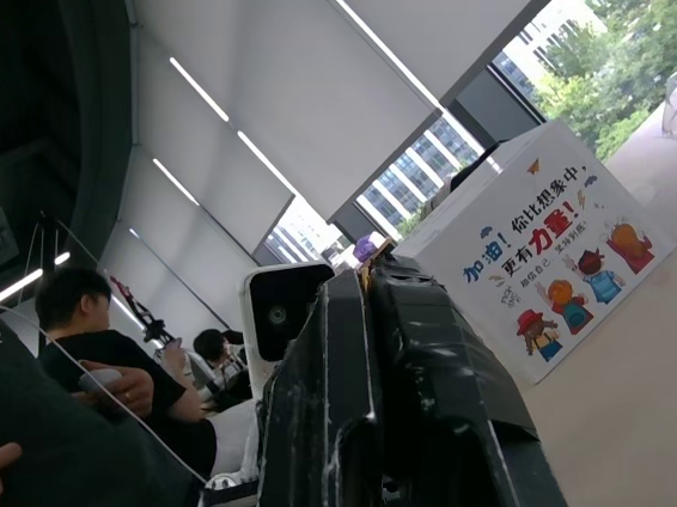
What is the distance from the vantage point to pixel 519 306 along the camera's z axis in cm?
36.8

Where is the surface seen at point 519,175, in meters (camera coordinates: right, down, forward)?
(0.140, -0.061, 0.375)

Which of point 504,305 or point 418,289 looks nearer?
point 418,289

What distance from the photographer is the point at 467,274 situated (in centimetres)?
37.4

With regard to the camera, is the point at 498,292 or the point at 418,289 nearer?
the point at 418,289

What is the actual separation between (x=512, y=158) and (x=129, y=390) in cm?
82.1

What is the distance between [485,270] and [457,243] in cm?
3.0

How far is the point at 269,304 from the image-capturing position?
0.657 ft

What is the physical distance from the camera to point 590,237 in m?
0.36

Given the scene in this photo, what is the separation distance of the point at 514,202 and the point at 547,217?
0.03m

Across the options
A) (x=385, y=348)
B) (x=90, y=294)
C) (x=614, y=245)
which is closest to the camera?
(x=385, y=348)

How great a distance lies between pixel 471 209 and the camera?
0.38 metres

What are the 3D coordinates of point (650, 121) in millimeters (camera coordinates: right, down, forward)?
(414, -176, 641)

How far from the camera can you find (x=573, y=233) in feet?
1.20

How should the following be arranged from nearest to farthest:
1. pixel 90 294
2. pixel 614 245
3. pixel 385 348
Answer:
pixel 385 348 → pixel 614 245 → pixel 90 294

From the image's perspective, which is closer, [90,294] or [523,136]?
[523,136]

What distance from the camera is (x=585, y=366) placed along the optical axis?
35.0 cm

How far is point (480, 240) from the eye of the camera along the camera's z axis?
37.4 cm

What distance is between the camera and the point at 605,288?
364 mm

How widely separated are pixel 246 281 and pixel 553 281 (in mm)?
260

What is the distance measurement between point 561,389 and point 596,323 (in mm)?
58

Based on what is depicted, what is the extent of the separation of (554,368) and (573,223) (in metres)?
0.11

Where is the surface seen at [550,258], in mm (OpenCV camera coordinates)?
(160, 4, 367)
